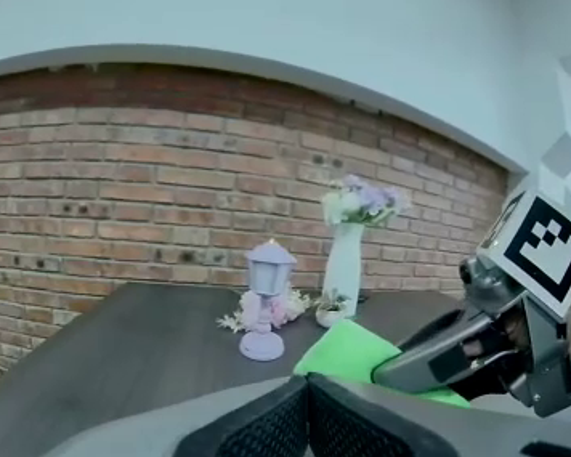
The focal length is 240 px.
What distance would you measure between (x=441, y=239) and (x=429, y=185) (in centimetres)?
24.4

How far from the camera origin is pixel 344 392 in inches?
3.26

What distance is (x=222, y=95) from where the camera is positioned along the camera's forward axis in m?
0.719

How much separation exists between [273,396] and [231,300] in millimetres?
569

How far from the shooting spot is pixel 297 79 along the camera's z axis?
0.695 m

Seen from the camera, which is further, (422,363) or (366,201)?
(366,201)

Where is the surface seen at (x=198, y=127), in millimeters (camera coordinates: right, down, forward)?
(-266, -312, 707)

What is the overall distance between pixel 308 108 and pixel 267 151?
212 mm

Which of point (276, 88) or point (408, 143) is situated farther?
point (408, 143)

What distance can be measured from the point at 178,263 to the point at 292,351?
47.8cm

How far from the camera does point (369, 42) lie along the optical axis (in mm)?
678

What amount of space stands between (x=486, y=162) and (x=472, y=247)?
44.5 cm

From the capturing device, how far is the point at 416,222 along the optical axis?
89.6 cm

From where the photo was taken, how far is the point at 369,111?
2.738ft

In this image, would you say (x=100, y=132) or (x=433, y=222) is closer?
(x=100, y=132)

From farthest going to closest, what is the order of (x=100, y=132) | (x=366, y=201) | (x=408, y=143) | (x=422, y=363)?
(x=408, y=143)
(x=100, y=132)
(x=366, y=201)
(x=422, y=363)

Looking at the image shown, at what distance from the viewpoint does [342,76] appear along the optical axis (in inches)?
25.98

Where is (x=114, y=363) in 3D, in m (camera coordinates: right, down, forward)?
(-0.249, 0.186, 0.277)

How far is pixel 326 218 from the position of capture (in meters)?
0.567

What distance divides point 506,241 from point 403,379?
0.124 metres

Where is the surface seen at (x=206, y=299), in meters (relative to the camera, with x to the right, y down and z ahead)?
(-0.210, 0.182, 0.604)

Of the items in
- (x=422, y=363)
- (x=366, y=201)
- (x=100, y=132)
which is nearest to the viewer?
(x=422, y=363)

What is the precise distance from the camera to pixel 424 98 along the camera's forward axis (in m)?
0.732
